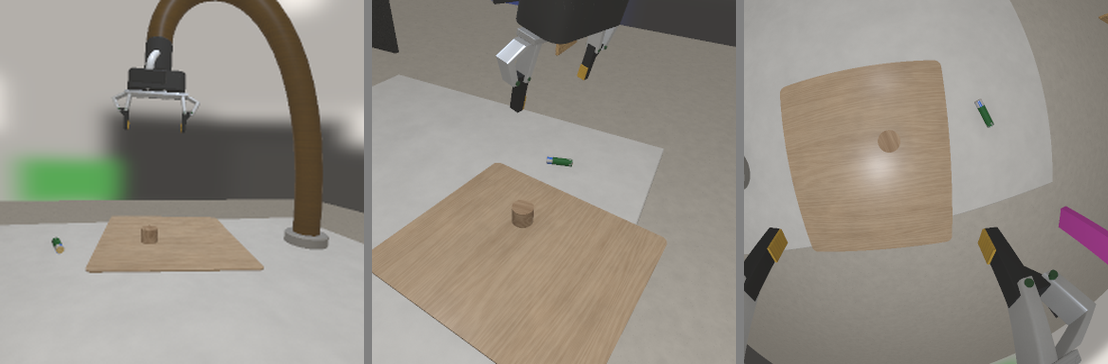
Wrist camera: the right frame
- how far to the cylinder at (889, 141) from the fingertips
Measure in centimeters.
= 20.1
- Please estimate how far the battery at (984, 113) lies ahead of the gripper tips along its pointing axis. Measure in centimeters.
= 22.9
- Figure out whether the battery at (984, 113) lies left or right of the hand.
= right
